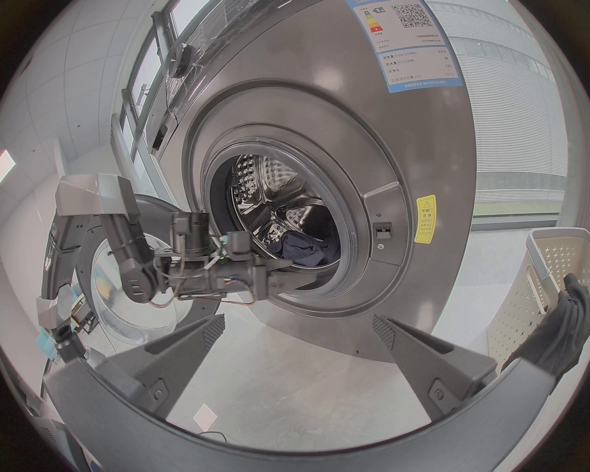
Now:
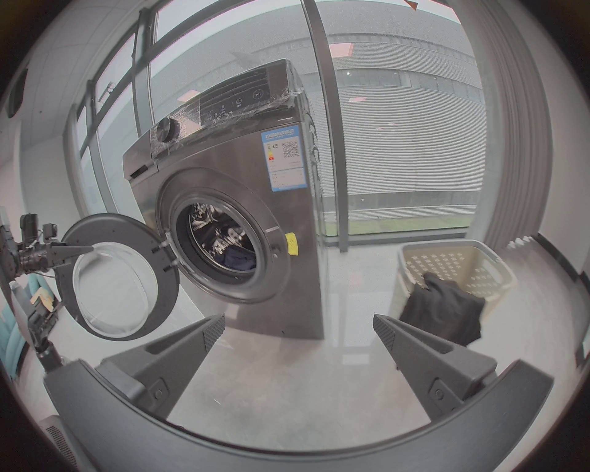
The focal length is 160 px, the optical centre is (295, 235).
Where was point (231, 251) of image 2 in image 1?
[290, 238]
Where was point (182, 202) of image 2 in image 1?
[215, 158]
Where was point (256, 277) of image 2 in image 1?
[337, 277]
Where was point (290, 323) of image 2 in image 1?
[372, 344]
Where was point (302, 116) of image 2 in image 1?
out of view
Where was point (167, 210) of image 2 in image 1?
[197, 179]
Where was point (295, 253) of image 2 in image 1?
[427, 239]
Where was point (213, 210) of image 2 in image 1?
[266, 188]
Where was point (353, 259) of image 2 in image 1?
hidden
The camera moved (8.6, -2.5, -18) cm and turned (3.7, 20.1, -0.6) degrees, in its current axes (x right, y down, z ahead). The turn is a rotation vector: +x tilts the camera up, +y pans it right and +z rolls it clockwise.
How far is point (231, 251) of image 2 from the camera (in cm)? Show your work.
Match in image 1: (290, 238)
Lens distortion: small
With the camera's turn undone = (290, 238) rotated by (-3.7, -20.1, 0.6) degrees = (230, 249)
Parallax in y = 249 − 251 = -2 px, too small to triangulate
Depth by eye ≈ 64.1 cm
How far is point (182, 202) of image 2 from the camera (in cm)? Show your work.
Match in image 1: (215, 158)
Lens distortion: too large to triangulate
Depth by eye ≈ 36.2 cm
